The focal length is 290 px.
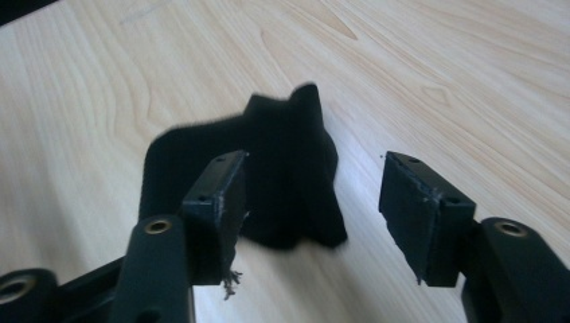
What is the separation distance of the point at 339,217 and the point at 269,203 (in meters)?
0.039

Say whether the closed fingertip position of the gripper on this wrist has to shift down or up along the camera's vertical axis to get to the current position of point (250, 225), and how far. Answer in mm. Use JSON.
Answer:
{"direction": "down", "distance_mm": 28}

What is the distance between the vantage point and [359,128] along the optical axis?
18.5 cm

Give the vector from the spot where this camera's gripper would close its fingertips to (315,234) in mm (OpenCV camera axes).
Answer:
(8, 33, 45)

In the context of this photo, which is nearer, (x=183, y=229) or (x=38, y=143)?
(x=183, y=229)

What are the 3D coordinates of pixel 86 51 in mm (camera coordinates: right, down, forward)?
(-170, -94, 249)

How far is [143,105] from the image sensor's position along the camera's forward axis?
214 millimetres

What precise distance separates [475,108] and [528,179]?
0.170 ft

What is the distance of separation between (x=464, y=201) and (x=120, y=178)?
0.190 m

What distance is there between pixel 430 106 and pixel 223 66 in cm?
15.0

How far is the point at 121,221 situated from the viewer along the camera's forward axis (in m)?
0.173

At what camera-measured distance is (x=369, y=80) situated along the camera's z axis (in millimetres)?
203

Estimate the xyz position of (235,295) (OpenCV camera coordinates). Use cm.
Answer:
(-2.5, 6.8, 14.8)

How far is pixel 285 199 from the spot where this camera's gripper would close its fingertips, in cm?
4.8

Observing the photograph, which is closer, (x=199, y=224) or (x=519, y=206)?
(x=199, y=224)

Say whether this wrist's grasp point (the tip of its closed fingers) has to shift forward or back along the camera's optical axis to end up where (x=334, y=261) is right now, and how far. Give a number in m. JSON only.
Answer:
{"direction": "forward", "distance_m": 0.038}

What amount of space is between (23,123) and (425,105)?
0.290 m

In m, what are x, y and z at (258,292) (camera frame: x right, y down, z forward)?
(-0.013, 0.067, 0.148)

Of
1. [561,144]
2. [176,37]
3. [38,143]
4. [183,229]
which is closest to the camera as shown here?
[183,229]

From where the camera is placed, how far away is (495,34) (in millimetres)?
210

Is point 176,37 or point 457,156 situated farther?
point 176,37

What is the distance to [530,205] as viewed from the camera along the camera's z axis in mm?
153

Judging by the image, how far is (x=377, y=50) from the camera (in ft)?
0.704

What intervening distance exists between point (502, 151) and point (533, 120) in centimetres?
3.2

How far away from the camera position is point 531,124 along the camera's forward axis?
17.5cm

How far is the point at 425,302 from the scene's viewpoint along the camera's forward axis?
0.452ft

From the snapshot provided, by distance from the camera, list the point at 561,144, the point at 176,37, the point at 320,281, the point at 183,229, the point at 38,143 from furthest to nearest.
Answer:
1. the point at 176,37
2. the point at 38,143
3. the point at 561,144
4. the point at 320,281
5. the point at 183,229
